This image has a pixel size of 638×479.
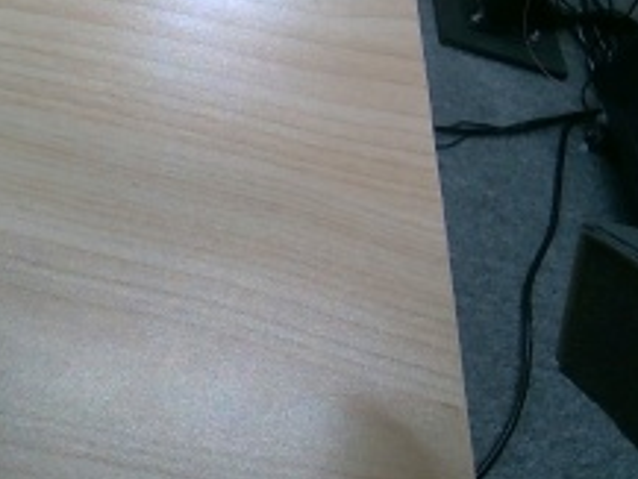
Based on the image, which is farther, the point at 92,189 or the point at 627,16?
the point at 627,16

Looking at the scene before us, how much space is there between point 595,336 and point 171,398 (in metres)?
0.063

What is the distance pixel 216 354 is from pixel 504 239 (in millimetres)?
1008

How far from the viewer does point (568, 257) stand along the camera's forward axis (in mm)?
1103

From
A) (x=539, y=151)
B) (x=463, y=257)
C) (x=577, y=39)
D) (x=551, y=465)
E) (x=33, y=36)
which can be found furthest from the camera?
(x=577, y=39)

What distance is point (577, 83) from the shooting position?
138.4 centimetres

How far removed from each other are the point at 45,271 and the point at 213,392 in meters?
0.035

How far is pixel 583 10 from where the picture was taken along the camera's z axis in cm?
147.2

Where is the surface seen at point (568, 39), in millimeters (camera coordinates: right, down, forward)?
(531, -434, 1454)

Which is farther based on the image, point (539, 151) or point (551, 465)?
point (539, 151)

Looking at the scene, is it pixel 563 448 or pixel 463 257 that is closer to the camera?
pixel 563 448

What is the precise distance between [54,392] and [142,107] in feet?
0.208

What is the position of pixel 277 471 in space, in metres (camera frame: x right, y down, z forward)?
(-0.007, 0.037, 0.104)

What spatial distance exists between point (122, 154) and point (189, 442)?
57mm

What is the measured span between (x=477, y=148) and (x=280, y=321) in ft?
3.605

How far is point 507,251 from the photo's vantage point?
105.9 cm

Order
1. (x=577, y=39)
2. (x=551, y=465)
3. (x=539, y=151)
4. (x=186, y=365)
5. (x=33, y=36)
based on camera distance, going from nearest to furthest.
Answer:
(x=186, y=365) → (x=33, y=36) → (x=551, y=465) → (x=539, y=151) → (x=577, y=39)

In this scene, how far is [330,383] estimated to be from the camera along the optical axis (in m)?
0.116

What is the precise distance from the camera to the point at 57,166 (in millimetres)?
117

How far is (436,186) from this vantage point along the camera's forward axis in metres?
0.151

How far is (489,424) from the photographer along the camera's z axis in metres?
0.885

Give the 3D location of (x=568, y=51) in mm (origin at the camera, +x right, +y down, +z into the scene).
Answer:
(520, -401, 1427)

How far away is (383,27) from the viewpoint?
0.177m
